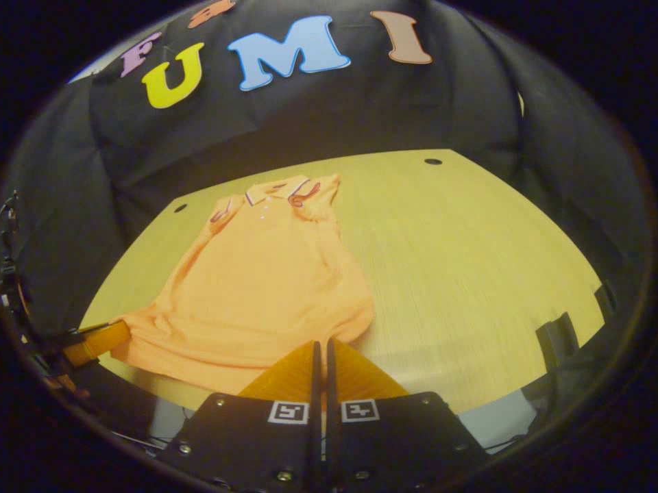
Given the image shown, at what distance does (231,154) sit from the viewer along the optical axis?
25.17 inches

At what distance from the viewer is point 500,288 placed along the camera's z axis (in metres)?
0.224

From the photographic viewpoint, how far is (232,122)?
21.82 inches

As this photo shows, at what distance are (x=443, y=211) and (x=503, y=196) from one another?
0.193 m

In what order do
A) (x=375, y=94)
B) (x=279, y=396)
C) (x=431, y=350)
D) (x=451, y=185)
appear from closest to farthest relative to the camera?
1. (x=279, y=396)
2. (x=431, y=350)
3. (x=451, y=185)
4. (x=375, y=94)

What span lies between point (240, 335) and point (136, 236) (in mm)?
930

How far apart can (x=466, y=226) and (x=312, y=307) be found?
11.58 inches

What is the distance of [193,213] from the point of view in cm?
56.1

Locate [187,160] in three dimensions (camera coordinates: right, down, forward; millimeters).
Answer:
(-517, -366, 627)

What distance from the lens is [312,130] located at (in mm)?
600

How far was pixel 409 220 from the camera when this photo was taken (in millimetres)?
365

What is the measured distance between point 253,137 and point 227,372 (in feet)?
2.336

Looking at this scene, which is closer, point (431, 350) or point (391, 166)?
point (431, 350)

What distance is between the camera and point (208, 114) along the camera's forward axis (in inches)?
20.51

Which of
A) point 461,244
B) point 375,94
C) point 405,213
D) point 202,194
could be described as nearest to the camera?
point 461,244

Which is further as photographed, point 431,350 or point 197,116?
point 197,116

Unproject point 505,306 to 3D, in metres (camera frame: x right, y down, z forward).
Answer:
(0.229, 0.085, 0.204)

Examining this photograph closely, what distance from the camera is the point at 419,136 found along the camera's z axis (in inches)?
24.02

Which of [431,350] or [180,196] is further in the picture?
[180,196]

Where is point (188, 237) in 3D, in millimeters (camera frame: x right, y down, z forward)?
(-341, -28, 454)

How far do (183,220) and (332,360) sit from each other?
0.626 metres

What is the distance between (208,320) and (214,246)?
189mm

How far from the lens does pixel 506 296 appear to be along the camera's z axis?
0.213 meters
